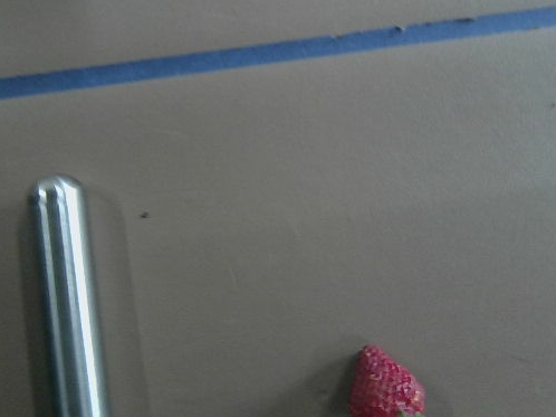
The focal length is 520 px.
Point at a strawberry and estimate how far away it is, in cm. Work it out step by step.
Pixel: (385, 394)
Edges: (354, 383), (420, 383)
Size in the image = 420 - 354 = 66 px
True size ≈ 2.7 cm
Distance from the camera = focal length × true size / size in the image = 520 × 2.7 / 66 = 21.3 cm
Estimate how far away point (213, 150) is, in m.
0.239
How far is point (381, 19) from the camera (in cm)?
24.7
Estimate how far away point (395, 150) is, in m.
0.243
